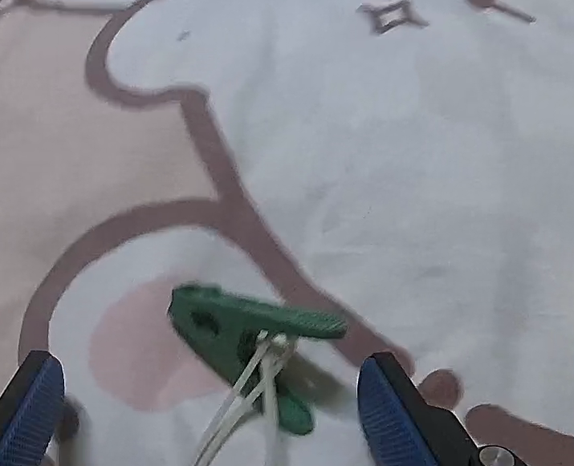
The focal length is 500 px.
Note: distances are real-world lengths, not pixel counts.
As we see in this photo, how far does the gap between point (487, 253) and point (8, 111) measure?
0.680 ft

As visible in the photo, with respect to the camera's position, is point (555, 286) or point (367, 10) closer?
point (555, 286)

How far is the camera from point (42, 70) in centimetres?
21.4

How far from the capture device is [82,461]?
11.2 cm

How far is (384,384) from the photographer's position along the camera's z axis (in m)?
0.10

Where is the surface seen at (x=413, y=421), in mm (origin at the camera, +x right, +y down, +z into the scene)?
(26, 36, 90)

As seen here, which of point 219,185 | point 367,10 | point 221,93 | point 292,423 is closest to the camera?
point 292,423

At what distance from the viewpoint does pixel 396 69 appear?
7.54 inches

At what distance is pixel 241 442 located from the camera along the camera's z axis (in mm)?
117

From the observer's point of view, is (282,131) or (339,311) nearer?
(339,311)

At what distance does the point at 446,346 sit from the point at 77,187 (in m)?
0.13

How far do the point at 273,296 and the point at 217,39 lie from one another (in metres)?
0.13

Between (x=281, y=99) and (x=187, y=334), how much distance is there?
9.9cm

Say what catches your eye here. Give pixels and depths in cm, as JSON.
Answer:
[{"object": "green clip", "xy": [250, 330], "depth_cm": 12.3}]

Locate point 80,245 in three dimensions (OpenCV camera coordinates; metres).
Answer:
(-0.067, 0.004, 0.153)

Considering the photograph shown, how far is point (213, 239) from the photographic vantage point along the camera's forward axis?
0.15 metres

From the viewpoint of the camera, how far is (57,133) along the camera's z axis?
0.610 feet

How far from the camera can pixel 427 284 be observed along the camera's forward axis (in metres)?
0.14
